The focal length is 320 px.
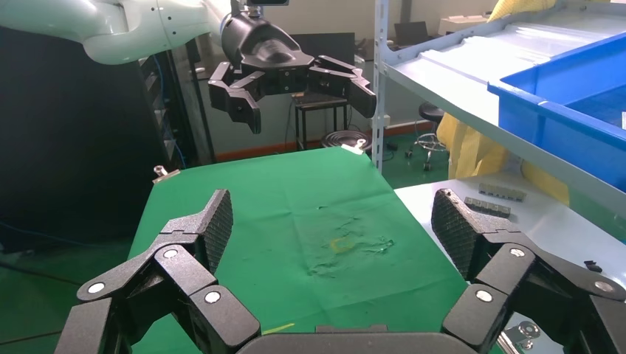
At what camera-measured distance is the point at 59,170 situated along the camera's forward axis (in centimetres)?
157.7

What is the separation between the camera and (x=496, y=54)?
601mm

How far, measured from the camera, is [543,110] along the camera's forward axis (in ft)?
1.034

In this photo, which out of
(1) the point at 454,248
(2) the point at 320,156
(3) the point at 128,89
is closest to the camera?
(1) the point at 454,248

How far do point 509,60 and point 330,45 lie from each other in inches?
60.02

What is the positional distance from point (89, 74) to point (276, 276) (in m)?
1.397

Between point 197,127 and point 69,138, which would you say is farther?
point 197,127

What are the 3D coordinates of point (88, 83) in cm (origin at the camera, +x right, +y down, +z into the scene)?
(-100.2, -42.9, 141.2)

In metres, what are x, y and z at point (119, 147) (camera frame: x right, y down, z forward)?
(-0.963, -0.161, 1.578)

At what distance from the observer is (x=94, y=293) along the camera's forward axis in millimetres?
87

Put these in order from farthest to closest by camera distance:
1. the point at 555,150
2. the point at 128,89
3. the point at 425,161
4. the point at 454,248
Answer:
the point at 425,161 > the point at 128,89 > the point at 555,150 > the point at 454,248

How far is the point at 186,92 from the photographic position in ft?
6.705

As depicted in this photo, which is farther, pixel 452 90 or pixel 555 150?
pixel 452 90

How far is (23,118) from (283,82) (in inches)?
66.94

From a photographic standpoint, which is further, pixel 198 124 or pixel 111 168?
pixel 198 124

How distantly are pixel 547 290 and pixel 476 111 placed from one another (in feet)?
1.328

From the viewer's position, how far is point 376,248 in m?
0.592

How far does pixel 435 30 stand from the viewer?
2290 millimetres

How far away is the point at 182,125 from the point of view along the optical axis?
2.142m

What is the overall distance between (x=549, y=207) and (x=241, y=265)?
72.5 centimetres

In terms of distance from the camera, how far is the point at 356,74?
307mm

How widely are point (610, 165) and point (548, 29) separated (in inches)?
19.97

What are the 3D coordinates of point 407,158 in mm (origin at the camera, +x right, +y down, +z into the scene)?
(641, -156, 2246)
